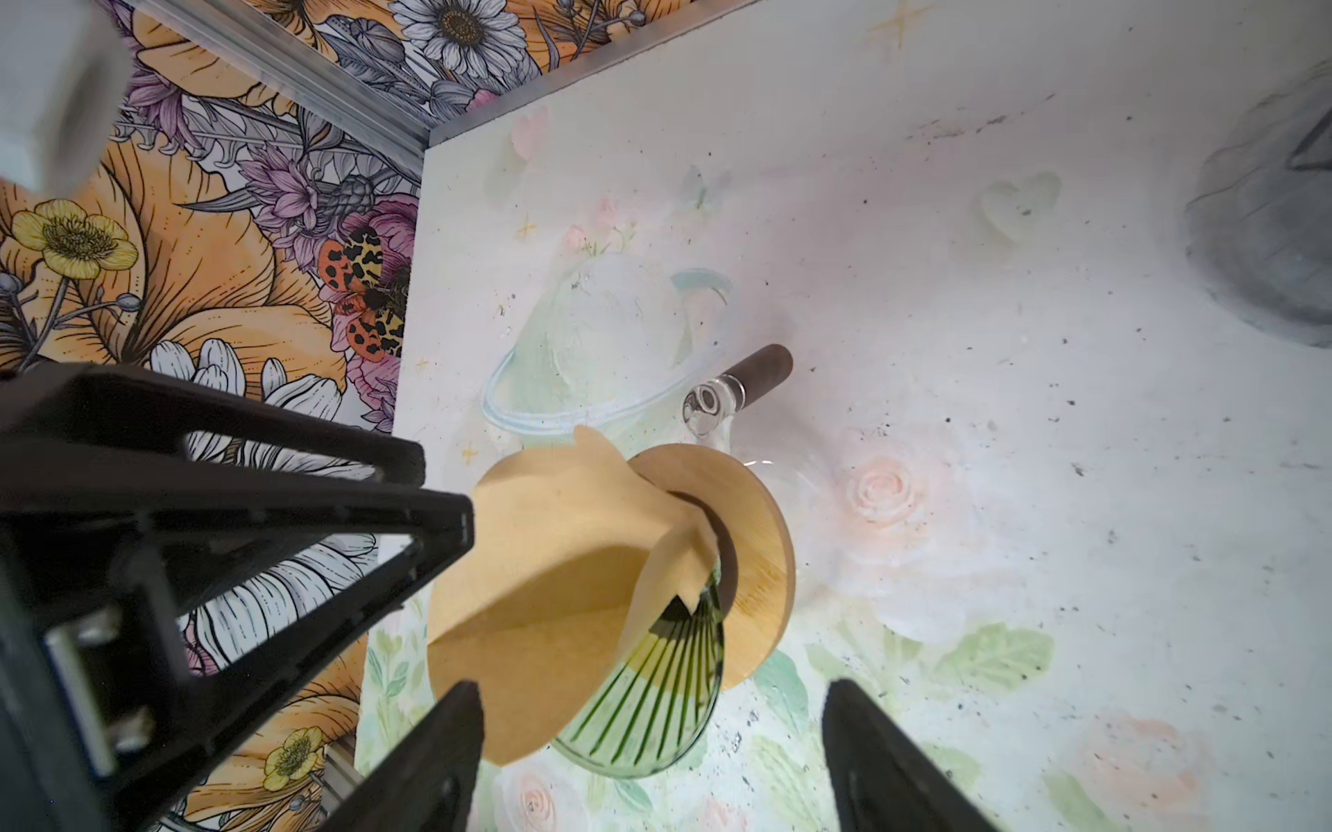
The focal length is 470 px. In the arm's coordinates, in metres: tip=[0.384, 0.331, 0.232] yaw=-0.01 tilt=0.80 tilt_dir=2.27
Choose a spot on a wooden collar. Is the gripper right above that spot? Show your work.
Wooden collar: at (757, 576)
Where the gripper would land: (793, 608)
Error right in the picture ~ -0.013 m
Error up in the picture ~ 0.010 m
Picture right, in the arm's axes = (cos(yaw), sin(yaw)) = (cos(-0.01), sin(-0.01)) = (1.000, -0.010)
Picture up, in the arm's axes = (-sin(yaw), cos(yaw)) = (0.010, 1.000)
Move = error right * picture right + error up * picture up = -0.013 * (1.000, -0.010) + 0.010 * (0.010, 1.000) = (-0.013, 0.010) m
New position = tip + move = (0.384, 0.331) + (-0.013, 0.010) = (0.371, 0.341) m
Distance to move = sqrt((-0.013)**2 + 0.010**2) = 0.016 m
Lined up (within 0.02 m)? 0.016 < 0.02, so yes
